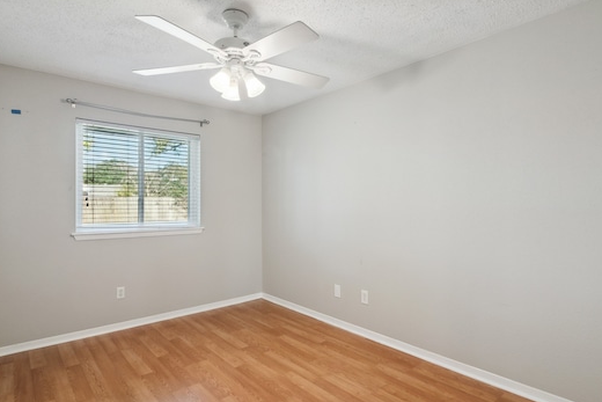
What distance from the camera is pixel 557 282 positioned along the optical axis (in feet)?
6.58

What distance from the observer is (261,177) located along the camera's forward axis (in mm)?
4557

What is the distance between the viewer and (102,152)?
3.42 metres

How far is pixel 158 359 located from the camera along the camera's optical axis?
280 centimetres

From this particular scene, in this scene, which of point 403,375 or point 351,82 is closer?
point 403,375

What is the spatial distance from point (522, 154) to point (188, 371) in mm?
2849

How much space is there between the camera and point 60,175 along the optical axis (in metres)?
3.15

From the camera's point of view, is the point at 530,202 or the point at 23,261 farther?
the point at 23,261

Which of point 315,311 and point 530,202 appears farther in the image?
point 315,311

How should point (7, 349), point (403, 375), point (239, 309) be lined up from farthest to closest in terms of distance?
point (239, 309) > point (7, 349) > point (403, 375)

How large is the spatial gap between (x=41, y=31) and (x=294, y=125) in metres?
2.39

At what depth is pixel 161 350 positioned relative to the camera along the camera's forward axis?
2.96 metres

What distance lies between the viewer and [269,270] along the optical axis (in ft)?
14.7

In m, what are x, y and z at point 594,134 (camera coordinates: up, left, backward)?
(0.38, -1.70, -1.86)

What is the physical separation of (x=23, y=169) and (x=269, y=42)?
2.61 m

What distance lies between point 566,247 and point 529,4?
1468 mm

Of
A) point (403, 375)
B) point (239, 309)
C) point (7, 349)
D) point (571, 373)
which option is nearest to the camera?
point (571, 373)

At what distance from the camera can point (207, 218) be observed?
161 inches

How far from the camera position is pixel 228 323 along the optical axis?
3.57 m

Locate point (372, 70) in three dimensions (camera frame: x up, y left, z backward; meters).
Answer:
(1.17, -0.64, -2.96)

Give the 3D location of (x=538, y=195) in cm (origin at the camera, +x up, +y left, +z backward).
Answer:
(4, -153, -208)

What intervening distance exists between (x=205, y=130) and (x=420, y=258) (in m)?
2.82

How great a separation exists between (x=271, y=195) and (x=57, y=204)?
2.21 meters
